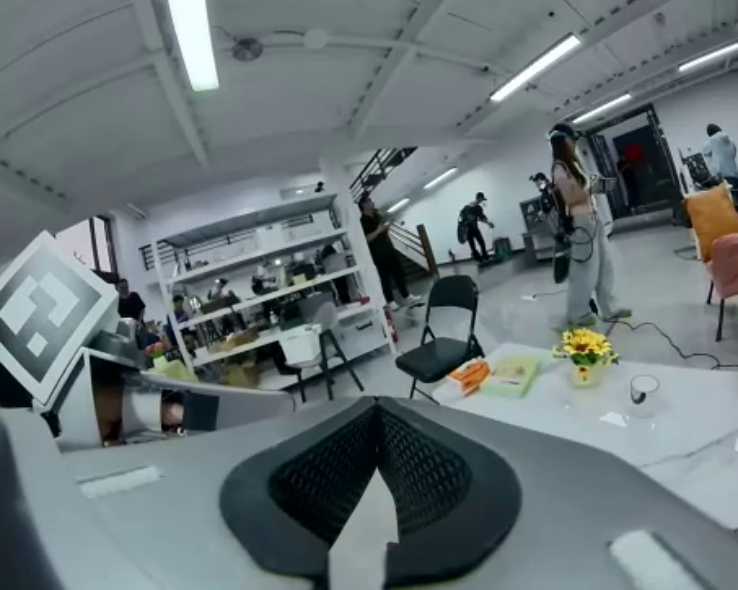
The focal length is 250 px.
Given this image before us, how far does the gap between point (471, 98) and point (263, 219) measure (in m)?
3.343

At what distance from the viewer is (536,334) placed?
74.91 inches

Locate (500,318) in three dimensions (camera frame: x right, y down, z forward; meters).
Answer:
(1.482, 0.284, 2.566)

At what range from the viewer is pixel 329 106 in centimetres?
236.2

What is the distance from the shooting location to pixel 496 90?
2.059 m

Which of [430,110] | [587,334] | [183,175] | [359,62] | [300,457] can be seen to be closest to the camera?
[300,457]

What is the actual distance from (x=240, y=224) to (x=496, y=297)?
135.48 inches

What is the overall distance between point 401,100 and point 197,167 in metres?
2.630

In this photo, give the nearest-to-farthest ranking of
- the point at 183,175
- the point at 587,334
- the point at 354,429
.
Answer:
the point at 354,429
the point at 587,334
the point at 183,175

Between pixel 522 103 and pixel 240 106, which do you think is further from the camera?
pixel 522 103

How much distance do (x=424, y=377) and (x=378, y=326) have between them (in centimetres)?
140.1

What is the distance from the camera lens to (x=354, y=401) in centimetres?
10.4

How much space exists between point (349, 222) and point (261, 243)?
104.0 centimetres

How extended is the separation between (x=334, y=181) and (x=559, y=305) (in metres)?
3.037

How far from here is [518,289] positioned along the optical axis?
3283 mm

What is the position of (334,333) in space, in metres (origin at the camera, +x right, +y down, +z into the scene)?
(-0.266, 0.299, 1.903)

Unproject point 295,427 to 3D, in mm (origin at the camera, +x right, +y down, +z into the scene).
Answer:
(-27, 48, 83)

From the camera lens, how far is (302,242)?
2.348 m

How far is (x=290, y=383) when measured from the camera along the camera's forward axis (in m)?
2.273

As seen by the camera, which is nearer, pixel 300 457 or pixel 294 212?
pixel 300 457

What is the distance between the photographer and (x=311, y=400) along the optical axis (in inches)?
85.06

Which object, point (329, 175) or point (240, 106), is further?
point (329, 175)

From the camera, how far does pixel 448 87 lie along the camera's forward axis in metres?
2.429
